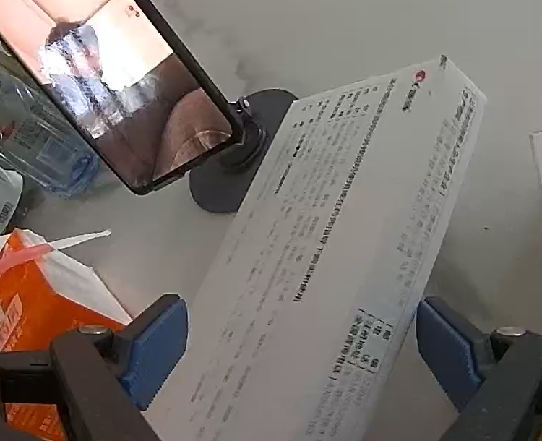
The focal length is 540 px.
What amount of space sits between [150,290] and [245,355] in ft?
0.538

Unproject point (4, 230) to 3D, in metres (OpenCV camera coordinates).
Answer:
(-0.259, 0.014, 0.481)

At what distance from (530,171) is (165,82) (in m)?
0.169

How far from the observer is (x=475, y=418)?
6.6 cm

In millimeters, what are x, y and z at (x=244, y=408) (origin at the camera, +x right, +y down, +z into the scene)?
(-8, 56, 156)

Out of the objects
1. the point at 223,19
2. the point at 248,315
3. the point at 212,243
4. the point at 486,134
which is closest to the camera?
the point at 248,315

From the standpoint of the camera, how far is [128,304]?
12.79 inches

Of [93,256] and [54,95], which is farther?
[93,256]

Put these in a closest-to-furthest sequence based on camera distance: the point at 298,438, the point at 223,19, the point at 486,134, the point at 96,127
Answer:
1. the point at 298,438
2. the point at 486,134
3. the point at 96,127
4. the point at 223,19

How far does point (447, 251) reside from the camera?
0.701 ft

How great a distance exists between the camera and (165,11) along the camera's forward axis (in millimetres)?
511

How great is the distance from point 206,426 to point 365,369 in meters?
0.057

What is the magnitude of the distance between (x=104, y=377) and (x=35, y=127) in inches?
14.21

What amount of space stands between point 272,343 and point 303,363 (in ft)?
0.052

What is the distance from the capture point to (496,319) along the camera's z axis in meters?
0.188

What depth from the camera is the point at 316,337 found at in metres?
0.150

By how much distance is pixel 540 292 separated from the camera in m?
0.180

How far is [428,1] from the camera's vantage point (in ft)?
0.944

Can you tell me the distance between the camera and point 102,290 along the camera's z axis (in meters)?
0.328

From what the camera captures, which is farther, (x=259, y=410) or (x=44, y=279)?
(x=44, y=279)

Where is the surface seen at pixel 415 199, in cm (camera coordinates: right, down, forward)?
(4.2, -0.6, 15.2)

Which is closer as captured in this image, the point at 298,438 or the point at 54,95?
the point at 298,438

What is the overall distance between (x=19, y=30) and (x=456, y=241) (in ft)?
0.732
